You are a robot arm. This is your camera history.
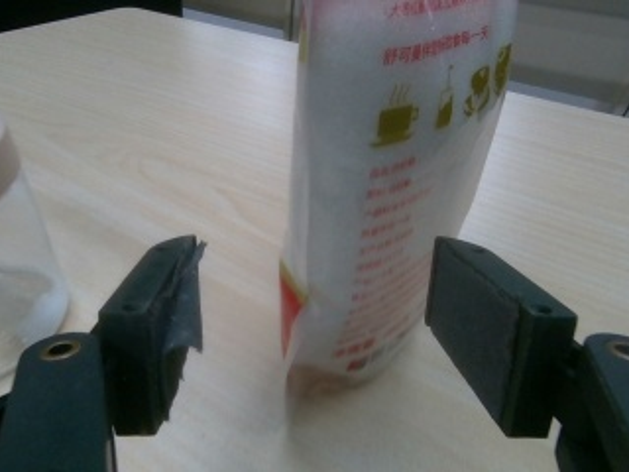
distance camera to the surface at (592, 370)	7cm
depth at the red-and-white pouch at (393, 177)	12cm
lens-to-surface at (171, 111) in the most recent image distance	38cm
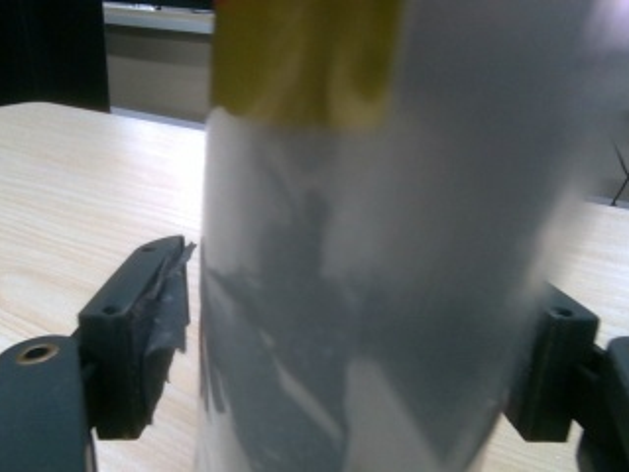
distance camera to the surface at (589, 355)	7cm
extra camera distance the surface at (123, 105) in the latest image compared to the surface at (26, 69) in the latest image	62cm
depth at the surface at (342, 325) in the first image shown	14cm
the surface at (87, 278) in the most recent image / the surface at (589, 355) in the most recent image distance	24cm
